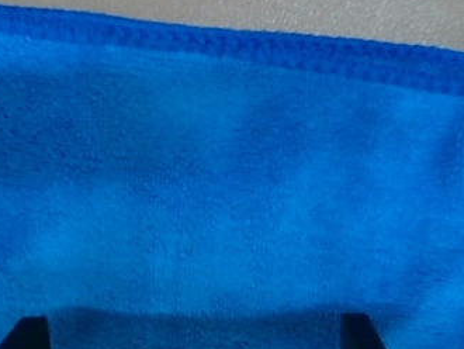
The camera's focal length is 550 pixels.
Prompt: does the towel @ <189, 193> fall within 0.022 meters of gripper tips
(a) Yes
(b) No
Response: b

